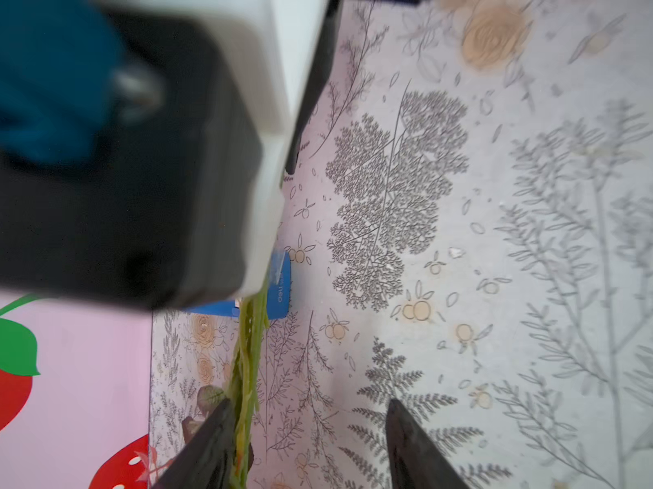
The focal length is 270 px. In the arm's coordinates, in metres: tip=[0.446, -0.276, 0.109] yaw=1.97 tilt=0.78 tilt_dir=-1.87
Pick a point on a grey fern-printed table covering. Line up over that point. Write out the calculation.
Grey fern-printed table covering: at (495, 236)
Spot straight below the gripper: (402, 341)
Gap right in the image ≈ 0.047 m
Gap up in the image ≈ 0.058 m
Image right, in the arm's axes = (cos(yaw), sin(yaw)) = (cos(1.97), sin(1.97)) = (-0.389, 0.921)
Image up, in the arm's axes = (-sin(yaw), cos(yaw)) = (-0.921, -0.389)
Move = gap right × image right + gap up × image up = 0.047 × (-0.389, 0.921) + 0.058 × (-0.921, -0.389) = (-0.072, 0.021) m
Target = tip + move = (0.446, -0.276) + (-0.072, 0.021) = (0.374, -0.255) m
Length of the move = √((-0.072)² + 0.021²) = 0.075 m
Lined up to begin with (within 0.02 m)? 0.075 ≥ 0.02, so no
